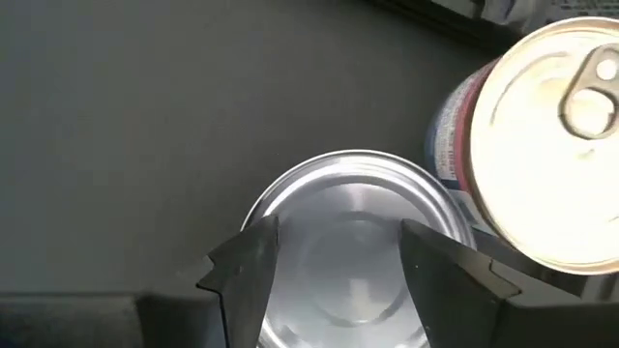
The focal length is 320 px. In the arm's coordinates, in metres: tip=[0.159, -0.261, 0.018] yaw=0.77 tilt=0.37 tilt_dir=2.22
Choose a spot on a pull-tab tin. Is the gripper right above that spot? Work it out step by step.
Pull-tab tin: pixel (551, 145)
Going straight down, the gripper lands at: (342, 228)
Error right in the image ≈ 0.060 m
Error up in the image ≈ 0.027 m
Image right, in the arm's axes = (cos(yaw), sin(yaw)) = (cos(0.77), sin(0.77)) = (0.718, 0.696)
Image up, in the arm's axes = (-sin(yaw), cos(yaw)) = (-0.696, 0.718)
Move = error right × image right + error up × image up = 0.060 × (0.718, 0.696) + 0.027 × (-0.696, 0.718) = (0.024, 0.061) m
New position = tip + move = (0.159, -0.261) + (0.024, 0.061) = (0.183, -0.200) m
Distance to move = √(0.024² + 0.061²) = 0.066 m
Lined up (within 0.02 m)? 0.066 ≥ 0.02, so no
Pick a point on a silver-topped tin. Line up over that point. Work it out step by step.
Silver-topped tin: pixel (353, 242)
Going straight down, the gripper lands at: (342, 228)
Error right in the image ≈ 0.004 m
Error up in the image ≈ -0.003 m
Image right, in the arm's axes = (cos(yaw), sin(yaw)) = (cos(0.77), sin(0.77)) = (0.718, 0.696)
Image up, in the arm's axes = (-sin(yaw), cos(yaw)) = (-0.696, 0.718)
Move = error right × image right + error up × image up = 0.004 × (0.718, 0.696) + (-0.003) × (-0.696, 0.718) = (0.005, 0.001) m
New position = tip + move = (0.159, -0.261) + (0.005, 0.001) = (0.164, -0.260) m
Distance to move = √(0.005² + 0.001²) = 0.005 m
Lined up before moving (within 0.02 m)? 0.005 < 0.02, so yes
